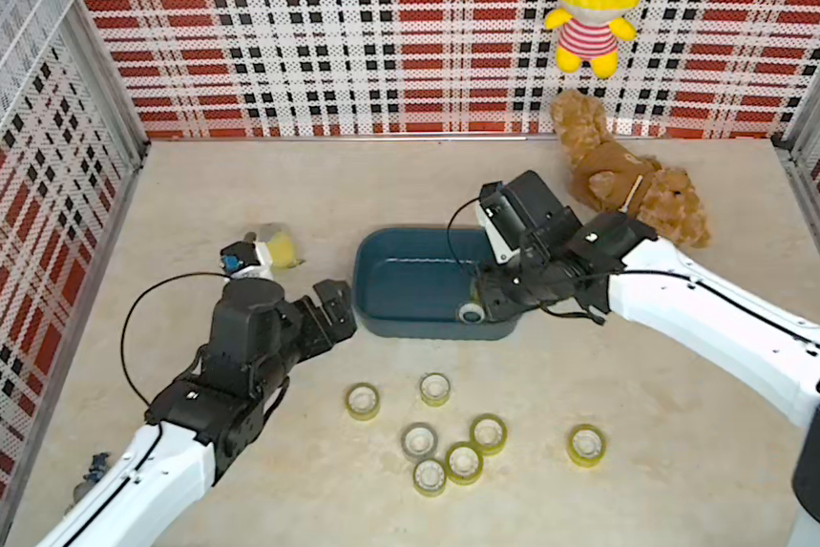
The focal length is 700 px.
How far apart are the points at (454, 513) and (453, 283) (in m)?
0.317
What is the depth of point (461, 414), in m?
0.923
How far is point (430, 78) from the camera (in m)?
1.212
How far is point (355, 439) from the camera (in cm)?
90.3
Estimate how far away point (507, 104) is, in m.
1.263
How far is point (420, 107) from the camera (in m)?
1.268
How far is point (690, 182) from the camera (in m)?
1.046
